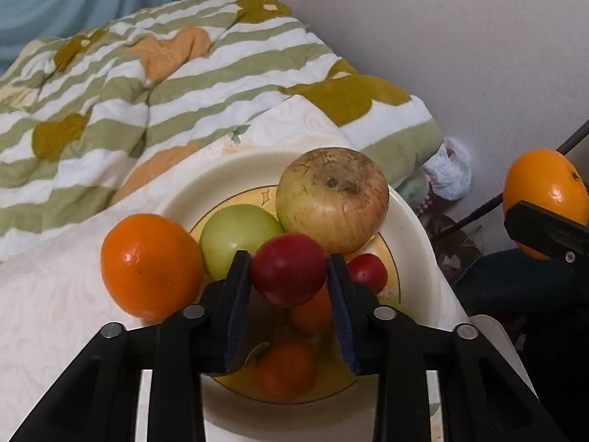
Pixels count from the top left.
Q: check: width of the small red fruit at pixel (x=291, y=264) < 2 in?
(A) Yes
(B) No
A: A
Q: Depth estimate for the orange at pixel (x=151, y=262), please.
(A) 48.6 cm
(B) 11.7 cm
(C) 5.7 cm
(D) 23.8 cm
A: B
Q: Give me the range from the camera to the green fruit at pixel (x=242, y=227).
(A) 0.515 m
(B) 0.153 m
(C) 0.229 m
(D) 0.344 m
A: B
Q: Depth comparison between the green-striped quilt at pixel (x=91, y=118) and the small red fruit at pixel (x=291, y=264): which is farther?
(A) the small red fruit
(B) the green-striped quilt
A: B
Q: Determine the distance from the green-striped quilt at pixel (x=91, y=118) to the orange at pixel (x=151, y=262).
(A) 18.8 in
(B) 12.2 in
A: A
